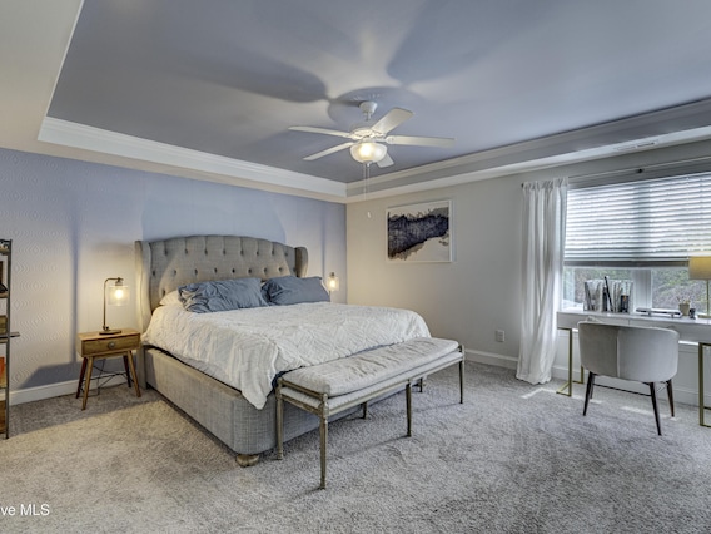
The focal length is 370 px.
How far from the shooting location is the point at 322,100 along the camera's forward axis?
2.76m

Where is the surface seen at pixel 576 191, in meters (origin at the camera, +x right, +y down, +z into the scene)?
(2.31, -0.79, 4.03)

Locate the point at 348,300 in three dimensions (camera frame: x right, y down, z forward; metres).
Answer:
(-0.12, 0.55, 6.17)

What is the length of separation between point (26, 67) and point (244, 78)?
3.72ft

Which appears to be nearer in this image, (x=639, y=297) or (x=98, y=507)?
(x=98, y=507)

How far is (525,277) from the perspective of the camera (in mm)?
4209

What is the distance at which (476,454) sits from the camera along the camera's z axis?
97.3 inches

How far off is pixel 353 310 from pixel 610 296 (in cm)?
246

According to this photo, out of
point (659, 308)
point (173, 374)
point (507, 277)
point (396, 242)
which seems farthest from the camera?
point (396, 242)

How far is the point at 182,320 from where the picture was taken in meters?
3.20

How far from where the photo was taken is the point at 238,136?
3462mm

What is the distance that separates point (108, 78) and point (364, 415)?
3004 mm

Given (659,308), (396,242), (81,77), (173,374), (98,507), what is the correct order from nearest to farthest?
(98,507) → (81,77) → (173,374) → (659,308) → (396,242)

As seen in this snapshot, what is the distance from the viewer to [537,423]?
9.78 feet

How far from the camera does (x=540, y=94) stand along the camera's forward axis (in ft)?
9.13

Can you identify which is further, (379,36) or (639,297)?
(639,297)

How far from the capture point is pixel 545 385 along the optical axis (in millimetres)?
3885

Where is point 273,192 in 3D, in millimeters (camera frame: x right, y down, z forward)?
(-1145, -1034, 5126)

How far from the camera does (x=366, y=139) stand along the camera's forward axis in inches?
111

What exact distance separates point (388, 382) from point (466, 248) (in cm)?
276

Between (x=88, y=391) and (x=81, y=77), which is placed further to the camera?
(x=88, y=391)

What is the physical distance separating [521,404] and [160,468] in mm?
2880

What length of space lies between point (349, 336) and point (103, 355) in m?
2.20
